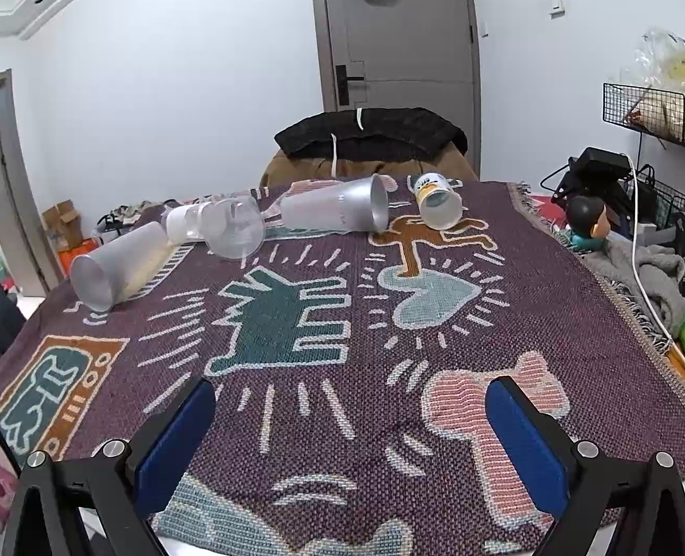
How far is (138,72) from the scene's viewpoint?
4.646 feet

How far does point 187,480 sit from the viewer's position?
6.61 inches

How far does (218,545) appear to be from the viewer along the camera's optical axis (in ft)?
0.427

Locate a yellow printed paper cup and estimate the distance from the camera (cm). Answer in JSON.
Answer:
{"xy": [439, 202], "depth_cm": 43.5}

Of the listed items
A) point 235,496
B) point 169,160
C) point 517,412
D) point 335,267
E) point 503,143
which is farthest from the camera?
point 169,160

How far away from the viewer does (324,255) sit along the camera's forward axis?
420 millimetres

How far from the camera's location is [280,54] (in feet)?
4.731

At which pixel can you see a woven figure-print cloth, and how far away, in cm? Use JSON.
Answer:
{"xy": [323, 325], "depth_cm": 29.9}

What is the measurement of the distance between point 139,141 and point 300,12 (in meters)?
1.260

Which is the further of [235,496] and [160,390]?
[160,390]

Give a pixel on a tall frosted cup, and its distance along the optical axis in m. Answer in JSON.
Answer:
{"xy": [336, 212], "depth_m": 0.441}

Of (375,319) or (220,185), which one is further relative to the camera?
(220,185)

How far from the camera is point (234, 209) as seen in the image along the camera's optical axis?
1.337 ft

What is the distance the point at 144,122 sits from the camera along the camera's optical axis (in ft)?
5.248

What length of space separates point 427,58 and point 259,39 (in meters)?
0.926

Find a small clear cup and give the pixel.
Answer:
(183,223)

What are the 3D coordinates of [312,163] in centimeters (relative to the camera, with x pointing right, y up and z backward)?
(-7.9, 29.6, -80.0)

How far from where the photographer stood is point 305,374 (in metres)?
0.248

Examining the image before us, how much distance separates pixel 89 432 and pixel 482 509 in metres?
0.308

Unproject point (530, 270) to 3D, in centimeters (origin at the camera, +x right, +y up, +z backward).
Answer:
(22.3, 1.0, -34.0)

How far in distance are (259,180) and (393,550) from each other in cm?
192.8
